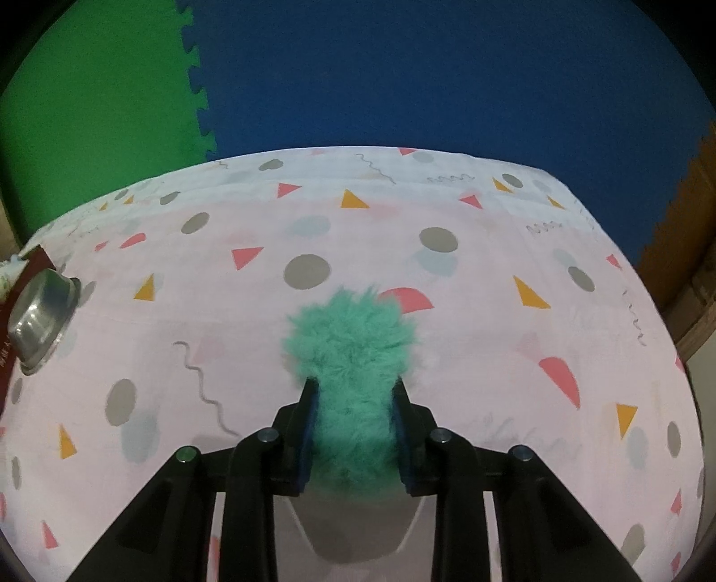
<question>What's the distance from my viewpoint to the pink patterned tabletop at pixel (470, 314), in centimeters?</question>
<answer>15.6 centimeters</answer>
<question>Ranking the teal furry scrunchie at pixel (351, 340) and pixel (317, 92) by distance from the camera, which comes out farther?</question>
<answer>Pixel (317, 92)</answer>
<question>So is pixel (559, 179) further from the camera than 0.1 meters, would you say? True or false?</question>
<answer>True</answer>
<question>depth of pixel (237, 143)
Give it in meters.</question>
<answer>0.324 meters</answer>
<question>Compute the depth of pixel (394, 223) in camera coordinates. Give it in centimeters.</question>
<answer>21.3 centimeters</answer>
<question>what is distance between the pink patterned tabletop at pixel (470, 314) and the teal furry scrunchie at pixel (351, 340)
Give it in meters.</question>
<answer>0.084 meters</answer>
